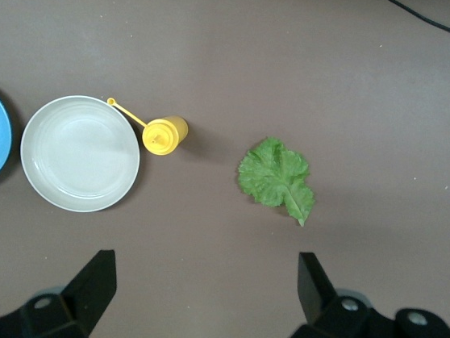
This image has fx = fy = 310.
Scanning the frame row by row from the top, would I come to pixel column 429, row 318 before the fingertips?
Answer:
No.
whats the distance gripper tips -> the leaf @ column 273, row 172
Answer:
My estimate: 40.0 centimetres.
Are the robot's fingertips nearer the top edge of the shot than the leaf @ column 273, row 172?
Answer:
No.
